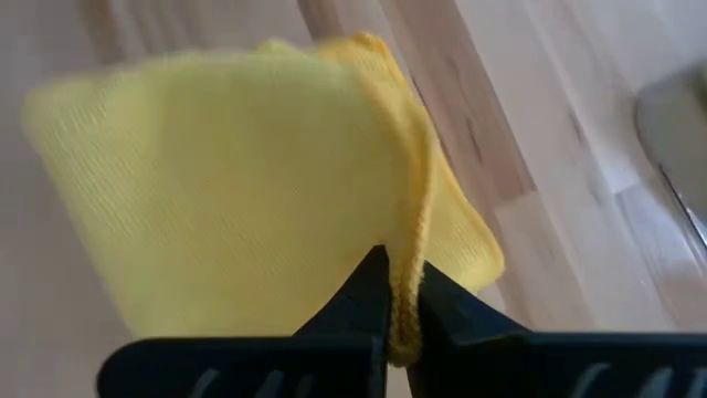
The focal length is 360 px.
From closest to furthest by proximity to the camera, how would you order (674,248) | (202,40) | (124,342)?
(124,342) < (202,40) < (674,248)

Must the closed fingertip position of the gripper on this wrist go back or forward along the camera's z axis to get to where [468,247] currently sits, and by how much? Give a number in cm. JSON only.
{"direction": "forward", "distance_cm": 5.1}

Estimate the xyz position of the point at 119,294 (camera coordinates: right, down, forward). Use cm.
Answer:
(-10.2, 4.0, 15.3)

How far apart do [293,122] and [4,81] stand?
0.423 ft

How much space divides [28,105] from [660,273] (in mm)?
332

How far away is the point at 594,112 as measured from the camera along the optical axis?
21.1 centimetres

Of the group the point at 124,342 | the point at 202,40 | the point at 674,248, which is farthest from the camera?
the point at 674,248

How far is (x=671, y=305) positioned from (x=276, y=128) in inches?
9.25

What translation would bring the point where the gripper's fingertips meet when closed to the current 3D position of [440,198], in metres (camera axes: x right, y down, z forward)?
(0.029, -0.020, 0.060)

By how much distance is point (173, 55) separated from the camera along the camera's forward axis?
0.570 ft

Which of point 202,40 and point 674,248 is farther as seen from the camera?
point 674,248

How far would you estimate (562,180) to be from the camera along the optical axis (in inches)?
7.86

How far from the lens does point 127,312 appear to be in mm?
152

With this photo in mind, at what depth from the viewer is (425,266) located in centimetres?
8.9

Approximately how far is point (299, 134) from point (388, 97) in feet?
0.15

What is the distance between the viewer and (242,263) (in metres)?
0.16

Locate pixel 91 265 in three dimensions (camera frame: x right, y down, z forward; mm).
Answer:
(-114, 28, 153)

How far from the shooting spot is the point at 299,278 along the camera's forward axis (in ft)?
0.55

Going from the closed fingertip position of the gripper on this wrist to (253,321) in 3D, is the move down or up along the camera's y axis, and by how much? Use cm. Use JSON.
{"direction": "down", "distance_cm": 3.6}

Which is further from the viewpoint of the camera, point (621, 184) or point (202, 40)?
point (621, 184)

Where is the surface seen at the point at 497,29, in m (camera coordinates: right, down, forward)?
(0.083, -0.100, 0.208)

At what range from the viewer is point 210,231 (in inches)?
6.44

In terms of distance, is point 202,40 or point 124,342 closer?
point 124,342

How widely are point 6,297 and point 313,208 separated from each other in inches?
5.17

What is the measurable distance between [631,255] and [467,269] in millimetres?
114

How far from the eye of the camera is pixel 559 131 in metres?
0.20

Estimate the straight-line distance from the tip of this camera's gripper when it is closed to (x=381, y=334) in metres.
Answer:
0.05
